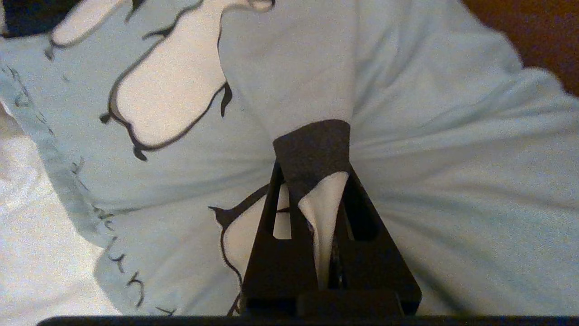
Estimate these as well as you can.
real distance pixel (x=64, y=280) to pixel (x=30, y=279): 4 cm.
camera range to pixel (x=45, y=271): 31 cm.
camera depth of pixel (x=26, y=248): 33 cm.
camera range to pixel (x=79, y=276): 31 cm.
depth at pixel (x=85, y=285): 31 cm.
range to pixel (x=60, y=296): 30 cm.
